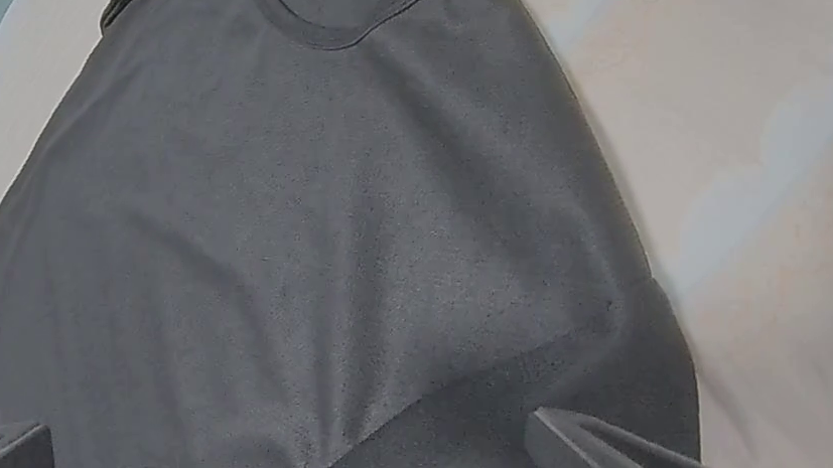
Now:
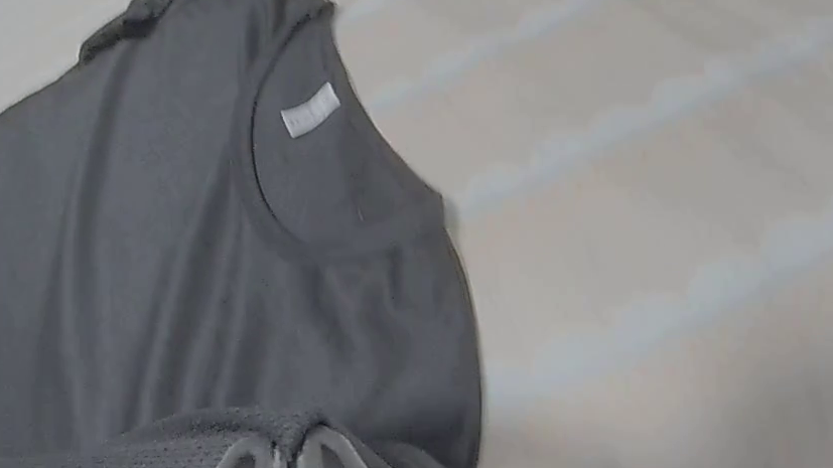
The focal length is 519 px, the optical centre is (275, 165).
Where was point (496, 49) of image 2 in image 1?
out of view
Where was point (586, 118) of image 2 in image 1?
out of view
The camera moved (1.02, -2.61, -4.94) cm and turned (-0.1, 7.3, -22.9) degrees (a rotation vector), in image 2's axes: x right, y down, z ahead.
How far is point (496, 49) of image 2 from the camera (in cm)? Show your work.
In image 1: out of view, so can't triangulate
Depth ≈ 24.5 cm
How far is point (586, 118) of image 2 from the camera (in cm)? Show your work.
In image 1: out of view, so can't triangulate
Depth ≈ 19.9 cm
